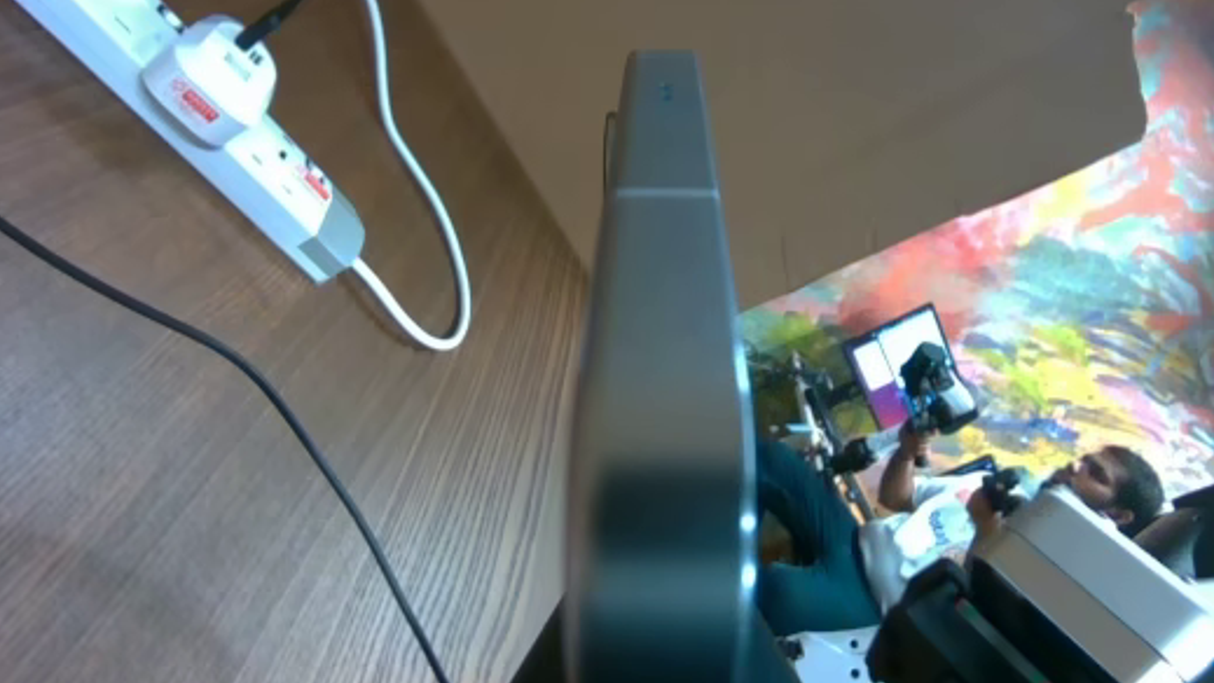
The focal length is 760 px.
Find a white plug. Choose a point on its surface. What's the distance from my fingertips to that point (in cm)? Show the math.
Where the fingertips would meet: at (648, 609), depth ≈ 9.5 cm
White plug: at (211, 80), depth ≈ 36.8 cm
Ahead = object depth − fingertip depth = 36.8 − 9.5 = 27.3 cm
Right of the fingertips ≈ -21.7 cm
Down from the fingertips ≈ -16.1 cm
Straight-line distance = √(ahead² + right² + down²) = √(27.3² + (-21.7)² + (-16.1)²) = 38.4 cm
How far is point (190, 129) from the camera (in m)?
0.395
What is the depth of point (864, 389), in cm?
263.7
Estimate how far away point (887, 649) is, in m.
0.230
